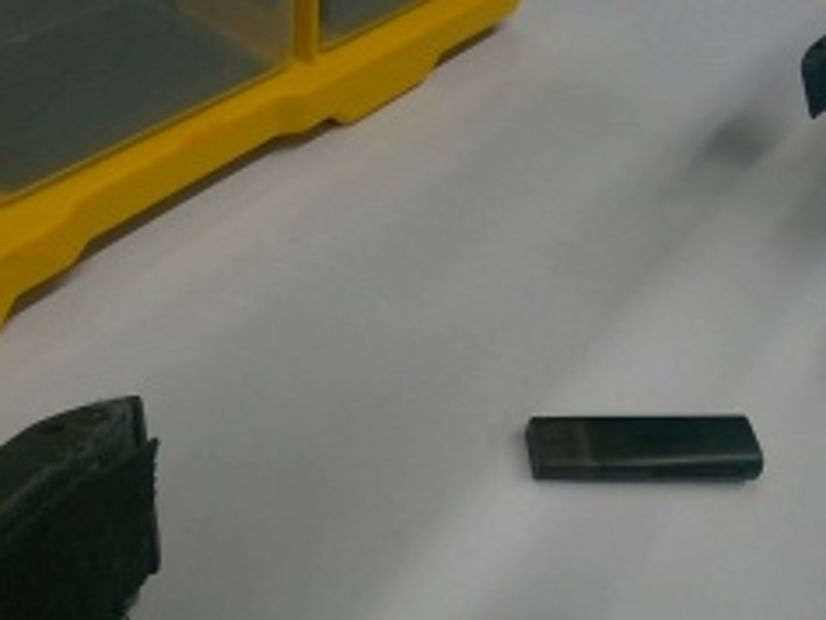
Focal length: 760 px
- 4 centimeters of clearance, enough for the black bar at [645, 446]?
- yes
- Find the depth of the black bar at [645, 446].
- about 19.7 centimeters
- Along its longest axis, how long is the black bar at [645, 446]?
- about 6.1 centimeters
